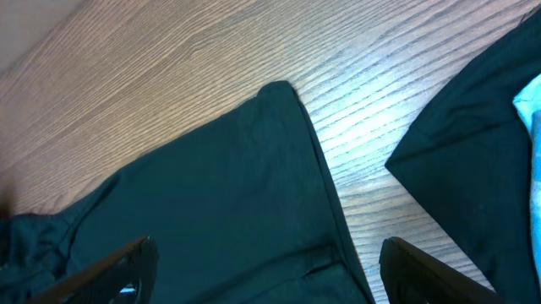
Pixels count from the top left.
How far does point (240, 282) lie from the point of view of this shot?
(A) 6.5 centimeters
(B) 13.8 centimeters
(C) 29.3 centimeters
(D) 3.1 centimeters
C
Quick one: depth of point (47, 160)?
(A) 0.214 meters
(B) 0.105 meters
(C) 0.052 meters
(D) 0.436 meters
D
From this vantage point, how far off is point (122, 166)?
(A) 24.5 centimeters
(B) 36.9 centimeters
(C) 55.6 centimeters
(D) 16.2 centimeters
B
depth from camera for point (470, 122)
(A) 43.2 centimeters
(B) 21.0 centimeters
B
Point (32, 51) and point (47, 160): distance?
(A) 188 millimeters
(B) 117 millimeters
A
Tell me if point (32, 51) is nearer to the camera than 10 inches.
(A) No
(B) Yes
A
